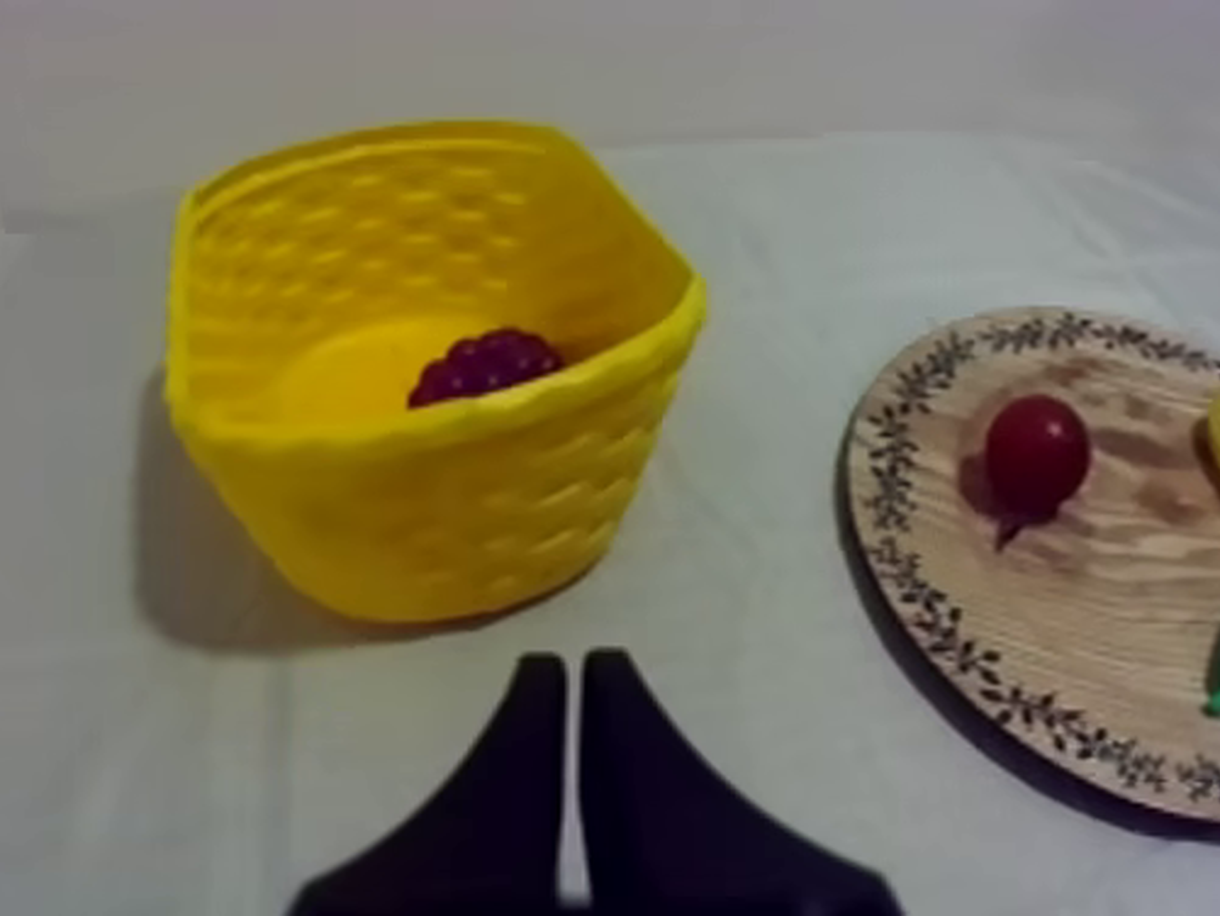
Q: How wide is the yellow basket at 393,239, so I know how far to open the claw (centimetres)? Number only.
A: 17.3
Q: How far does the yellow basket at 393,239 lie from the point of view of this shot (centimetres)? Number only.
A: 47.7
